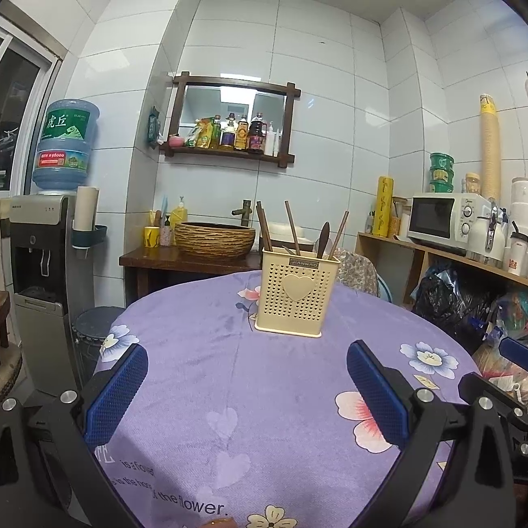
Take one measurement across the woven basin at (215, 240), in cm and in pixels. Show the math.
Actual size ≈ 35.0 cm
Opposite edges: (174, 238), (252, 244)
Apparent size = √((252 − 174)² + (244 − 238)²) = 78 px
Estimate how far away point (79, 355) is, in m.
0.813
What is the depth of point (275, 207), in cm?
142.4
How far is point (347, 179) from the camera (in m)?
1.408
